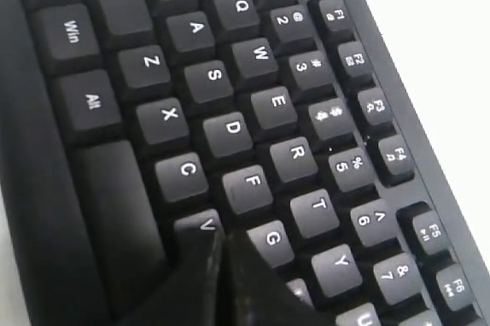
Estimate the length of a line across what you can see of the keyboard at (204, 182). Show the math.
Actual size ≈ 15.1 cm
Endpoints: (1, 182), (446, 182)
Apparent size = 446 - 1 = 445 px
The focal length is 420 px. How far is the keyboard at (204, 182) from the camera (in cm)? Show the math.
Distance from the camera = focal length * actual size / apparent size = 420 * 15.1 / 445 = 14.3 cm
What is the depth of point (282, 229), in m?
0.13
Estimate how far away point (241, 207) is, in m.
0.13
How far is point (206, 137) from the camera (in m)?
0.14
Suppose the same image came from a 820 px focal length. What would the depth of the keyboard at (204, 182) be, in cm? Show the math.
Distance from the camera = focal length * actual size / apparent size = 820 * 15.1 / 445 = 27.8 cm
